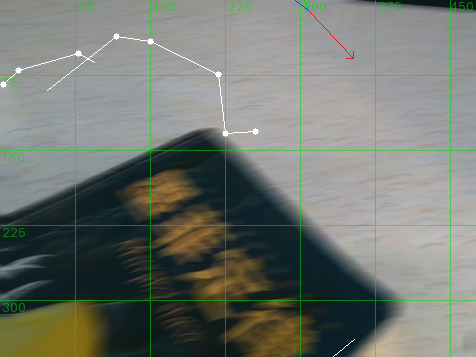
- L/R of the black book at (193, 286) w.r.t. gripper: left
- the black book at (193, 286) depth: 15.8 cm
